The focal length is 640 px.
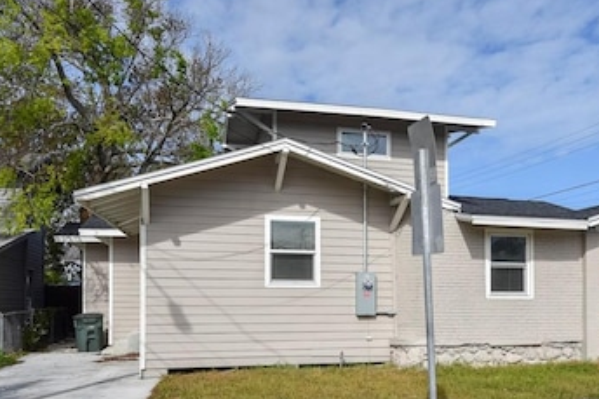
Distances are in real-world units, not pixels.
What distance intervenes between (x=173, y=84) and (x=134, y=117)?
5.64ft

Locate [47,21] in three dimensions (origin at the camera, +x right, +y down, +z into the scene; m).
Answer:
(-7.13, -5.05, 19.87)

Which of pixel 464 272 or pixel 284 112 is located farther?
pixel 284 112

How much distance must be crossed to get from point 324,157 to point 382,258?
2267 mm

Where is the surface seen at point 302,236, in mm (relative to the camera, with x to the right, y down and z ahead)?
(66, 676, 11782)

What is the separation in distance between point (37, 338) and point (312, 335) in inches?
385

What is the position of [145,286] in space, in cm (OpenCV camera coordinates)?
(-257, 149, 1118)

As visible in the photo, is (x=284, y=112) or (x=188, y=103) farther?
(x=188, y=103)

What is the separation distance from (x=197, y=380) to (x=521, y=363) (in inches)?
234

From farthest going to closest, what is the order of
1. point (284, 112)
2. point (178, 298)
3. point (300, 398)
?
point (284, 112) > point (178, 298) > point (300, 398)

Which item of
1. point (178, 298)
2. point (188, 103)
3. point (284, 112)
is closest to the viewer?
point (178, 298)

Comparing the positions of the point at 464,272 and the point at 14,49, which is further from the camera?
the point at 14,49

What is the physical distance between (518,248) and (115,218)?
26.0ft

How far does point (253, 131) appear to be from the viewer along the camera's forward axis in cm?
1763

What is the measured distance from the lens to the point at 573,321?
39.6 ft

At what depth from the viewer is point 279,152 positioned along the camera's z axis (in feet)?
36.8

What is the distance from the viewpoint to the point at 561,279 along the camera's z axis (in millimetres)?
12148

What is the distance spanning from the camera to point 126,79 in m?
22.2

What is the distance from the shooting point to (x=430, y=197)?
5866 millimetres

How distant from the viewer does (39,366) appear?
13646mm

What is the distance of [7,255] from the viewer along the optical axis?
19.7 meters

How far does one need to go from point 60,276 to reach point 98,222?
20039 millimetres

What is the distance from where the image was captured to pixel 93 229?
1639 centimetres
